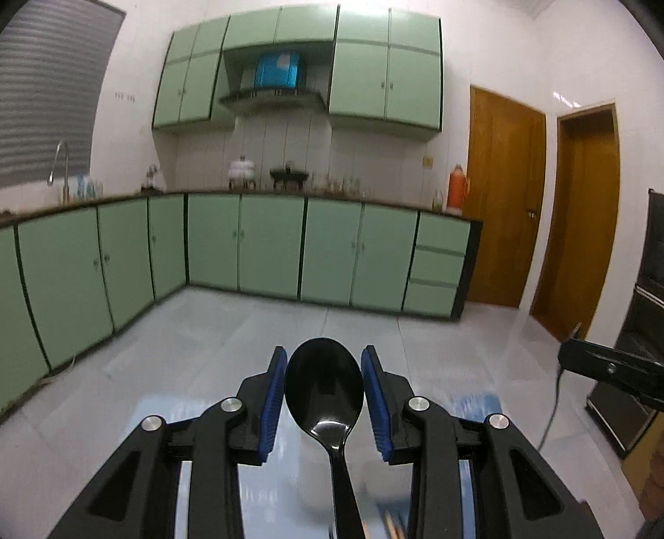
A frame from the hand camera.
**Distance between the black spoon at (324, 385) and the surface at (312, 166) please
[A] 108 centimetres
[B] 25 centimetres
[C] 51 centimetres
[D] 226 centimetres**
[D]

**Distance between the surface at (156, 312) and the surface at (327, 489) please
[A] 348 centimetres
[B] 175 centimetres**
[B]

**Distance between the surface at (499, 216) and the surface at (143, 119) please
[A] 326 centimetres
[B] 1867 centimetres
[C] 583 centimetres
[D] 1043 centimetres**
[A]

**Distance between the surface at (532, 329) and the surface at (504, 361) please
[A] 41 centimetres
[B] 163 centimetres
[C] 82 centimetres
[D] 324 centimetres**
[C]

**Of the surface at (143, 119) and the black spoon at (324, 385), which one is farther from the camera?
[A] the surface at (143, 119)
[B] the black spoon at (324, 385)**
[A]

